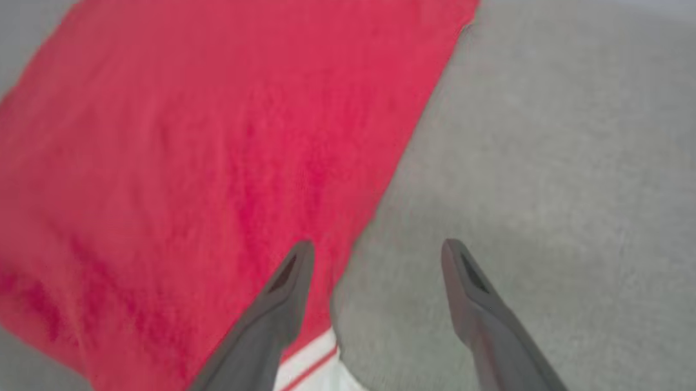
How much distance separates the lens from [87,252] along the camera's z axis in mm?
223

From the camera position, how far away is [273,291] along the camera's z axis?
88 millimetres

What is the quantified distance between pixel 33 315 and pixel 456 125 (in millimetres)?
314

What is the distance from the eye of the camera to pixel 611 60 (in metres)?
0.205

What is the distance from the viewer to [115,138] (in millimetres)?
244

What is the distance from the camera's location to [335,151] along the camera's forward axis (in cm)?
21.1

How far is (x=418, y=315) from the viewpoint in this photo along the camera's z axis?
0.623 feet

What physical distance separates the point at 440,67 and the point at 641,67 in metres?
0.143

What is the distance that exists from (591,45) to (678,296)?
0.175 m

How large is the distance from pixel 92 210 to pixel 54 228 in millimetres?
33

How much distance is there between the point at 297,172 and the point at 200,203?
0.221 feet

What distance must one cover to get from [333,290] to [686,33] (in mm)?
321

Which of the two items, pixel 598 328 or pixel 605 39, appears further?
pixel 605 39

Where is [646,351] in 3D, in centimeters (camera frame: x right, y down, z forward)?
(16.6, 8.7, 15.8)

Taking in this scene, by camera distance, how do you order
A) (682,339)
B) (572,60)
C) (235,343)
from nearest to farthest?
(235,343) < (682,339) < (572,60)

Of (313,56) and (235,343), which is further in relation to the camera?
(313,56)

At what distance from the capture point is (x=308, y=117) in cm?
22.0

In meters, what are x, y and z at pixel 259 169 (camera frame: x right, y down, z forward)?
(-0.058, -0.018, 0.216)

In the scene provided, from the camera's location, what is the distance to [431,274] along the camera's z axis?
192 mm

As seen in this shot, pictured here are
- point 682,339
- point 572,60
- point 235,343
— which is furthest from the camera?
point 572,60

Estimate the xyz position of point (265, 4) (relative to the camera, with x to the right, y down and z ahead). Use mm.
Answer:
(-66, -154, 255)

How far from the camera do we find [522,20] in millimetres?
223

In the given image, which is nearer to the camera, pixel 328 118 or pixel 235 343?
pixel 235 343
